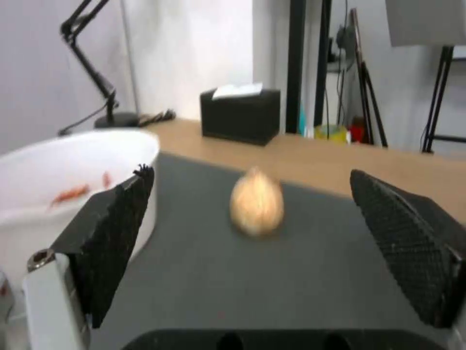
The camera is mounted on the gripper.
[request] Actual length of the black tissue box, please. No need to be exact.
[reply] 22 centimetres.
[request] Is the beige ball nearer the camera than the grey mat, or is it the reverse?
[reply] The grey mat.
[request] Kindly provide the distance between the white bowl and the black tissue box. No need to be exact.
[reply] 41 centimetres.
